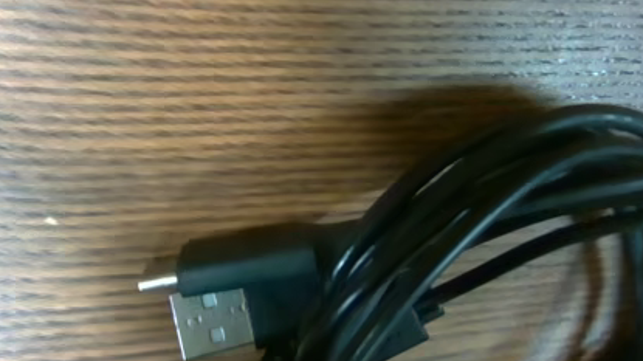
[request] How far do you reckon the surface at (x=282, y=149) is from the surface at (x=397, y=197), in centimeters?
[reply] roughly 2 centimeters
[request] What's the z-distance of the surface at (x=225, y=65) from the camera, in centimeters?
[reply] roughly 8 centimeters
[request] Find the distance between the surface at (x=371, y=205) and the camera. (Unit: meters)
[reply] roughly 0.10 meters
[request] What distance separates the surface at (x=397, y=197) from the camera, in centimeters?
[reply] roughly 9 centimeters
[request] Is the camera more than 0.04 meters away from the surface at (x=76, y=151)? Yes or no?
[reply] yes
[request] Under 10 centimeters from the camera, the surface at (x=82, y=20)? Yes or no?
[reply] yes
